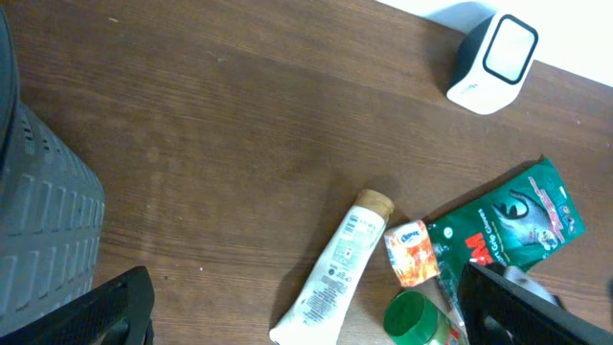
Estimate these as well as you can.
1. If I put my fingers on the left side of the white barcode scanner, from the camera's view, are they between the white barcode scanner and the tan cap located at <371, 199>? Format: JSON
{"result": "yes"}
2. Suppose the image is rotated 180 degrees. Which of the white barcode scanner or the tan cap located at <371, 199> would end up nearer the bottom edge? Format: JSON
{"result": "the white barcode scanner"}
3. Which way would a fan aimed from the white barcode scanner at the tan cap located at <371, 199> push the air, right or left as seen by the camera? Format: JSON
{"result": "left"}
